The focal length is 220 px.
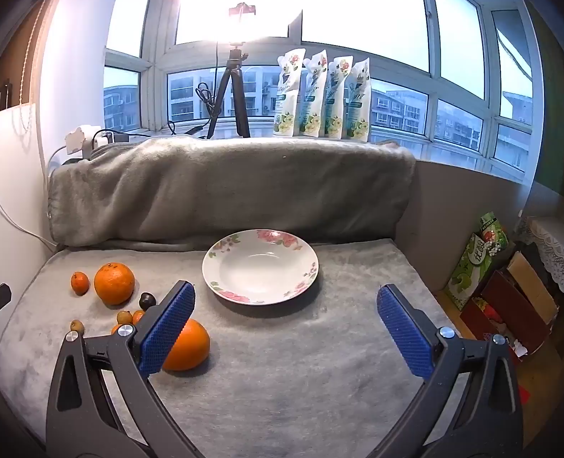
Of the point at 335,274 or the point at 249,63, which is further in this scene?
the point at 249,63

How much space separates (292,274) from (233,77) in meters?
0.394

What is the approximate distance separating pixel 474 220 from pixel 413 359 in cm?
66.9

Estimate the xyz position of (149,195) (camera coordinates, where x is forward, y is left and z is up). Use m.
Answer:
(0.349, 0.244, 0.061)

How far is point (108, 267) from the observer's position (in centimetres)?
26.4

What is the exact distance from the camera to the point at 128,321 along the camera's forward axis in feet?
0.754

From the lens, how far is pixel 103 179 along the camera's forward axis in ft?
1.003

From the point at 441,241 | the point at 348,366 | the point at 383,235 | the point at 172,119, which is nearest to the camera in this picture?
the point at 348,366

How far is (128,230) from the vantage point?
374 mm

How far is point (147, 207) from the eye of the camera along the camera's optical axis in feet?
1.182

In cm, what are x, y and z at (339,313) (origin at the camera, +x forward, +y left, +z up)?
(28.8, -8.0, -12.0)

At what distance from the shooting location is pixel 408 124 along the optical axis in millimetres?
1088

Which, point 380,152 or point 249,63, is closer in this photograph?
point 380,152

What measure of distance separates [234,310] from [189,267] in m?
0.128

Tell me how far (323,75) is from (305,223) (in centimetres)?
35.7

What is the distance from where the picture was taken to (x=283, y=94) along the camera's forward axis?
0.454 m

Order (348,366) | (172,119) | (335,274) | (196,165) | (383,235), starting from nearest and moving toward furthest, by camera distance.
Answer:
(348,366) → (196,165) → (335,274) → (383,235) → (172,119)

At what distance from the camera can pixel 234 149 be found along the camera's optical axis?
1.109 feet

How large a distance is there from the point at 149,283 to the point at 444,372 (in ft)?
1.276

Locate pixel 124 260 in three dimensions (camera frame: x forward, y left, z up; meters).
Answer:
(0.356, 0.316, -0.065)

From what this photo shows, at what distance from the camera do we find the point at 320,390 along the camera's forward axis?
0.187 metres

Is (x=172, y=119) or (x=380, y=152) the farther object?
(x=172, y=119)

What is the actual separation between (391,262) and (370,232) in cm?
8.2
